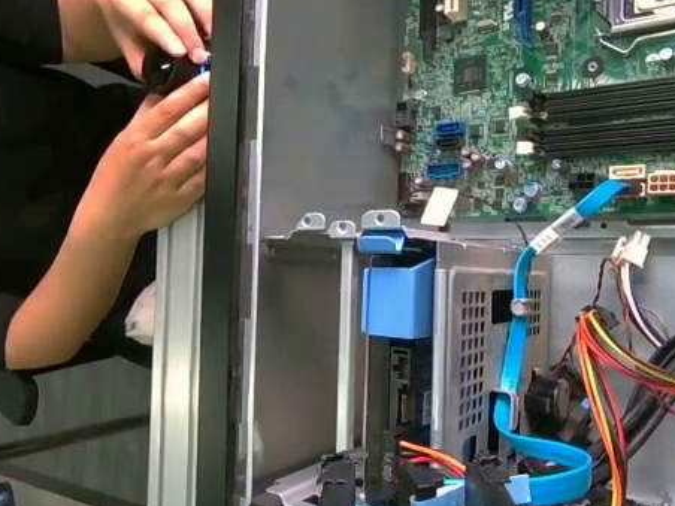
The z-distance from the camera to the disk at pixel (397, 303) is 22.5 cm.
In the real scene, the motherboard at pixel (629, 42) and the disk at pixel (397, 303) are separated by 20.6 cm, point to point.
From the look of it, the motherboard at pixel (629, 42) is 31.0 cm from the camera.
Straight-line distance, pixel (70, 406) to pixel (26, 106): 154.7 cm.
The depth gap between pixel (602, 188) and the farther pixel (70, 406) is 175.8 cm.
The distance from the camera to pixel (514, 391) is 27.1 cm.
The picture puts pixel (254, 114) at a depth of 25.8 cm.
